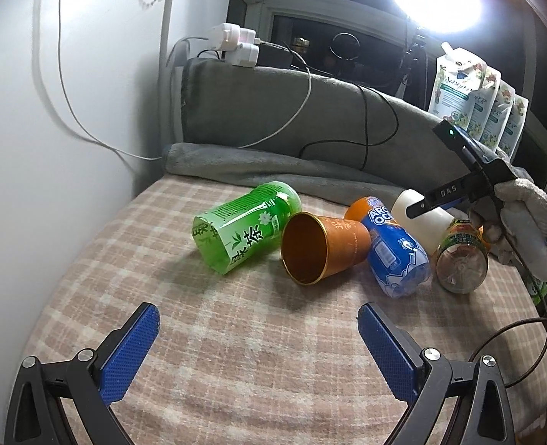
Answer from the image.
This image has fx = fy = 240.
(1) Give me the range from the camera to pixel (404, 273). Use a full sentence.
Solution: The estimated depth of pixel (404, 273) from the camera is 8.2 inches.
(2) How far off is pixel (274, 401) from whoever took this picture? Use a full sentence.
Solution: As far as I can tell, pixel (274, 401) is 5.5 inches from the camera.
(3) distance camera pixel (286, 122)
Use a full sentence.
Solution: Pixel (286, 122) has a depth from the camera of 14.7 inches.
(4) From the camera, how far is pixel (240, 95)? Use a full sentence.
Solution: As far as I can tell, pixel (240, 95) is 14.0 inches from the camera.
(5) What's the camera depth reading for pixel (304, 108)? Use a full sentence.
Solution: Looking through the camera, pixel (304, 108) is about 13.9 inches away.
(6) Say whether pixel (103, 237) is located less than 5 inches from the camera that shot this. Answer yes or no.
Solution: no
